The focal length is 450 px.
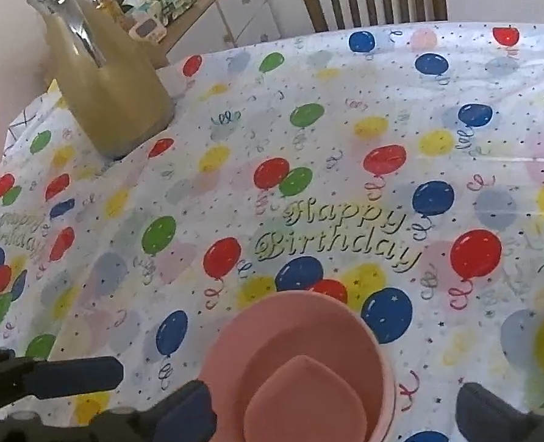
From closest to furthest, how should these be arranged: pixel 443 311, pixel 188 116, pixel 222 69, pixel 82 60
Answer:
pixel 443 311
pixel 82 60
pixel 188 116
pixel 222 69

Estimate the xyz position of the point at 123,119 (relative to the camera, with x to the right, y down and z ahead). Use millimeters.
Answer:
(-219, -151, 633)

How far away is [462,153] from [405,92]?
137 mm

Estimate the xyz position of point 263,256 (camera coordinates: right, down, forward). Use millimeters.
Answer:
(-8, 34, 427)

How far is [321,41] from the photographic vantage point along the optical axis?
67.6cm

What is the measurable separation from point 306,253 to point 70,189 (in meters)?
0.413

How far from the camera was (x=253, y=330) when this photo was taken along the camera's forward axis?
268 mm

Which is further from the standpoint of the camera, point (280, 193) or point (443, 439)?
point (280, 193)

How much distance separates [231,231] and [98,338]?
17.9 cm

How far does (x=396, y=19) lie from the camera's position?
121.8 cm

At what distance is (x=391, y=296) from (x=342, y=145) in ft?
0.673

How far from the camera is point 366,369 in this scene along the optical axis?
24.1 centimetres

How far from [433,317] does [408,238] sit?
0.084m

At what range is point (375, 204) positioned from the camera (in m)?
0.420

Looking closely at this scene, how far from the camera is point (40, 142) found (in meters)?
0.729

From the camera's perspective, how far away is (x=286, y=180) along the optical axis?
0.489 meters

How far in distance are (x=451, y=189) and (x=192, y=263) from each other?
0.263 metres

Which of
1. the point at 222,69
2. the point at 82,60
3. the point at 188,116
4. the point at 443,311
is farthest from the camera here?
the point at 222,69

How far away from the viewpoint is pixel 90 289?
47.4 cm

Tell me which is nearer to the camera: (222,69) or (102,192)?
(102,192)

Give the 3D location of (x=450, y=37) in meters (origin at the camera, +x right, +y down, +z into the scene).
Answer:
(0.246, -0.273, 0.582)

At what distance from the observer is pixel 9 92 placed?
0.905m
